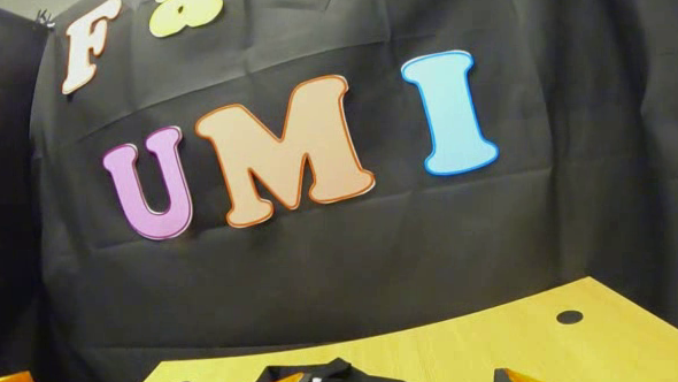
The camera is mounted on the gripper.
Question: Find the table. Give the pixel, then the depth in cm. Return JSON.
Answer: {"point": [641, 366], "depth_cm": 37.0}

Question: Find the distance between the surface at (x=274, y=4) and the camera. (Unit: cm) Return JSON.
Answer: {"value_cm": 85.7}

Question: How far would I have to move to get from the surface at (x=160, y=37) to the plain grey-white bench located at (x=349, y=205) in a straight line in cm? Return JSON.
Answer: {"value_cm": null}

